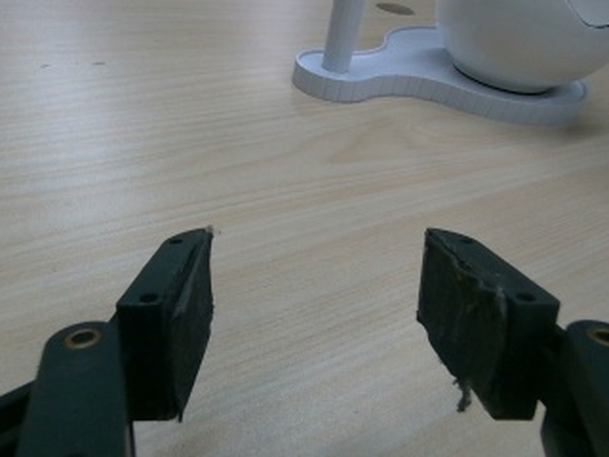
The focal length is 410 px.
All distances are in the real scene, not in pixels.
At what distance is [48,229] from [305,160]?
0.126m

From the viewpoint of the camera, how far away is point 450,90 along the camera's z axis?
302 millimetres

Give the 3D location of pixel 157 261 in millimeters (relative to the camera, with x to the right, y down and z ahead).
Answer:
(-29, 7, 81)

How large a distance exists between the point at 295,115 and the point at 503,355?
21.3 centimetres

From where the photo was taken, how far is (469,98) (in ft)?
0.984

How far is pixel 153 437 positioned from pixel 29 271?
7.6 cm

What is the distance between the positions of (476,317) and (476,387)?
0.013m

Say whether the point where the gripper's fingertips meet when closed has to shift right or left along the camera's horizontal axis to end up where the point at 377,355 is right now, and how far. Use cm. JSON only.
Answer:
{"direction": "right", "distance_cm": 2.1}

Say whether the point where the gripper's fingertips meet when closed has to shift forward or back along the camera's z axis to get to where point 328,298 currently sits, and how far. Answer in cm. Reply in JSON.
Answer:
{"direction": "forward", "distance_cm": 4.2}

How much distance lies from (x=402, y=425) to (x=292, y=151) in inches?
5.86

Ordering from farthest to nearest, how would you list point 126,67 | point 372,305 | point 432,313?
1. point 126,67
2. point 372,305
3. point 432,313

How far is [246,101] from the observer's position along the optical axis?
0.859 feet

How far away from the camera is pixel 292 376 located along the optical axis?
0.130 meters

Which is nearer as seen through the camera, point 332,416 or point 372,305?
point 332,416

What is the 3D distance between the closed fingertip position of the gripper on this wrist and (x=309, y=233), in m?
0.067

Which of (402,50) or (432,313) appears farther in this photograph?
(402,50)

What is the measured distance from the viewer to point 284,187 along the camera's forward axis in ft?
0.663

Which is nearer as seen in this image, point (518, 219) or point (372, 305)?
point (372, 305)

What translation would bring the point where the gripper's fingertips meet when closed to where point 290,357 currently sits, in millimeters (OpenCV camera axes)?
(-9, 35, 21)

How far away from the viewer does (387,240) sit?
186 millimetres

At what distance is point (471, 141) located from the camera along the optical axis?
0.272 m

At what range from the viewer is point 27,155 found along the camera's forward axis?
18.7 centimetres

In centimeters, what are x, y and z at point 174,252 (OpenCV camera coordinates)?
(-2.7, 0.5, 8.5)

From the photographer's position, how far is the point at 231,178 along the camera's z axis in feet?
0.656

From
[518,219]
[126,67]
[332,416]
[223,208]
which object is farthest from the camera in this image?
[126,67]

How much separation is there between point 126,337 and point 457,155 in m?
0.233

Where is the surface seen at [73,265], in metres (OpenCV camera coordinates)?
(-0.084, 0.014, 0.146)
